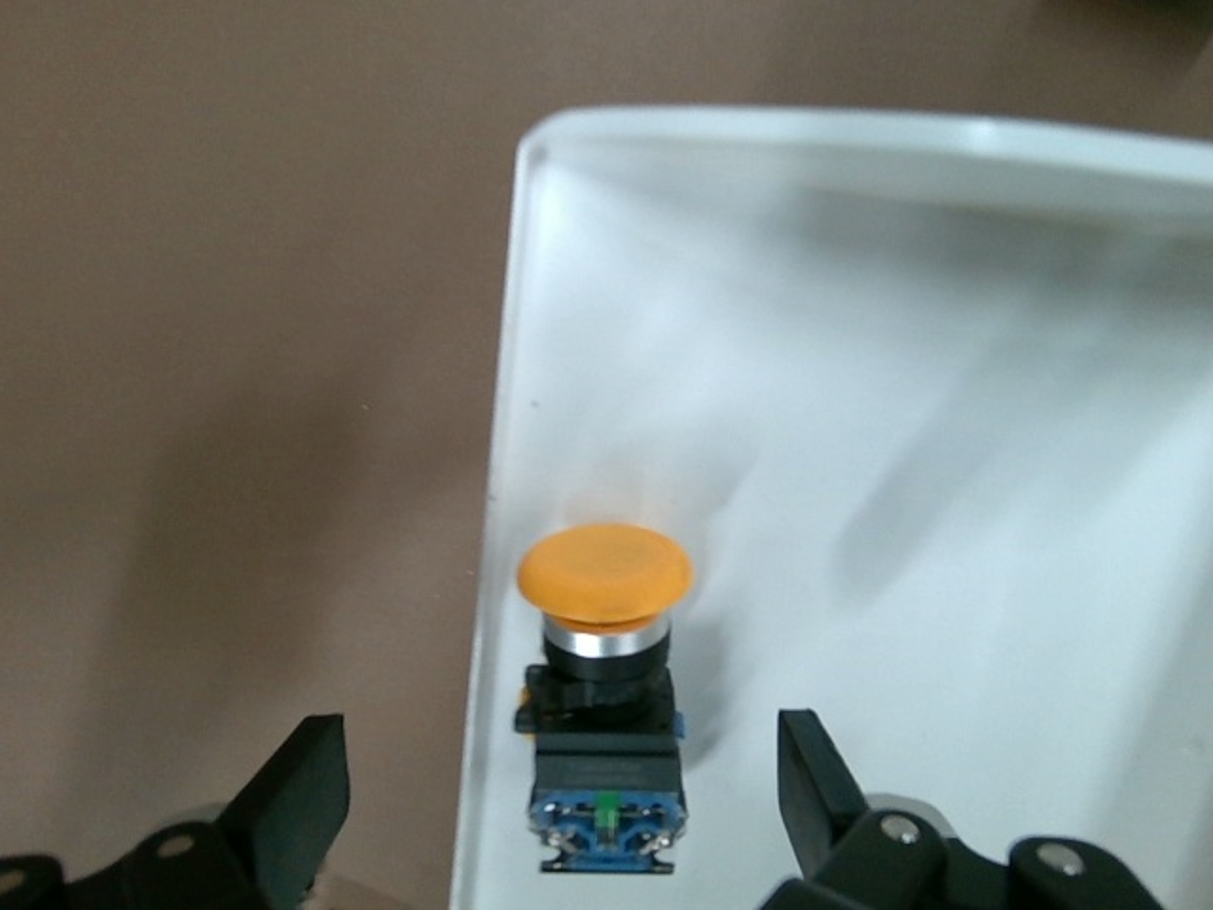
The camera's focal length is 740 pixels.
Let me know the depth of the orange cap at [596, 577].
about 16.2 centimeters
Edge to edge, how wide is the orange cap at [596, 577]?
about 4.0 centimeters
